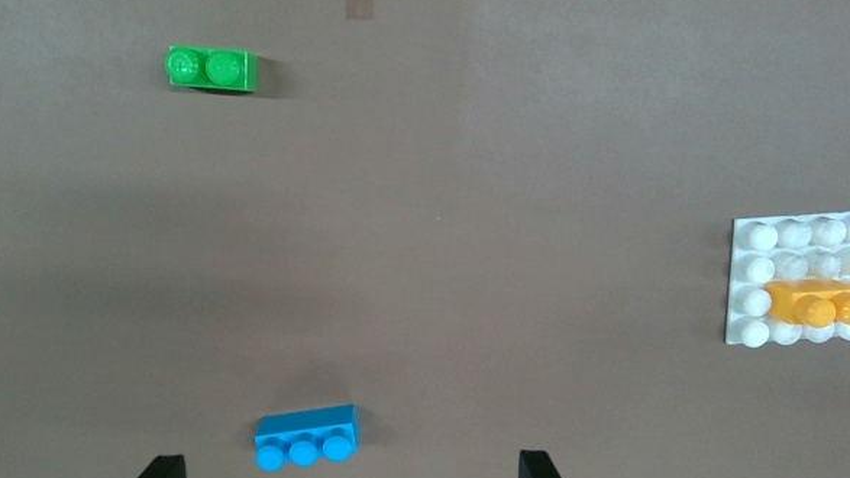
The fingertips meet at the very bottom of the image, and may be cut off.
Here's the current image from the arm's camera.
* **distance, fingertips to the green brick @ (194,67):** 37.6 cm
